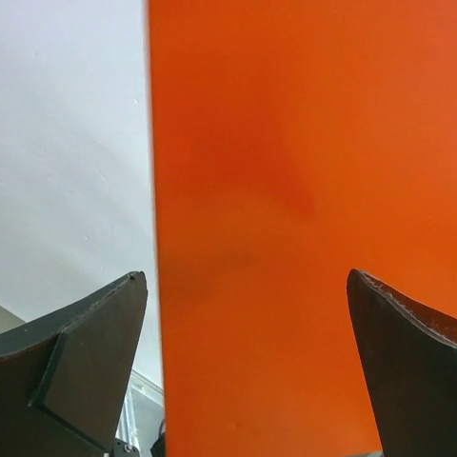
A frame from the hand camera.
Q: Would the tool's pointing direction hit within 20 mm of the lid at pixel x=343, y=190? Return a boolean.
A: false
Q: fingertips to the lid at pixel x=343, y=190, forward component along the gripper's pointing direction only? [millimeters] Just the number.
A: 30
